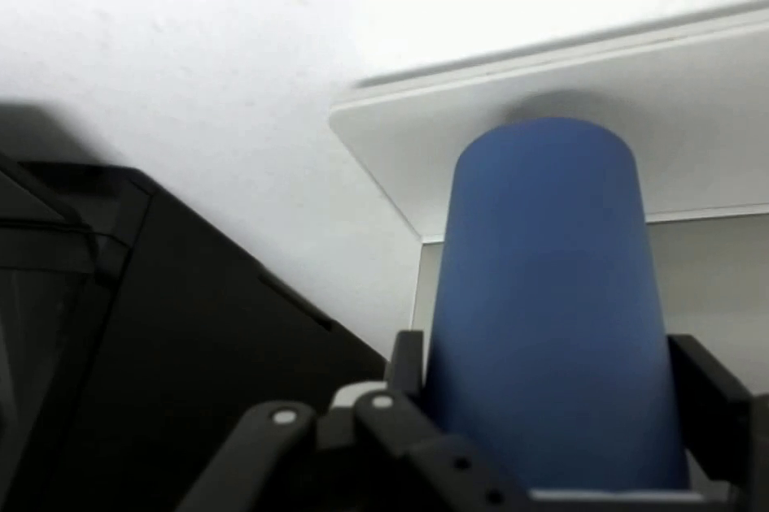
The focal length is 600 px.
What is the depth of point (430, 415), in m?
0.146
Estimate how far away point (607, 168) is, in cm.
17.3
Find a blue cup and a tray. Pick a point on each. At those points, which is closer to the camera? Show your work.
Blue cup: pixel (552, 277), depth: about 14.7 cm
Tray: pixel (743, 131), depth: about 20.6 cm
Compare the depths: 14.7 < 20.6
Closer to the camera: blue cup
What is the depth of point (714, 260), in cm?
24.5
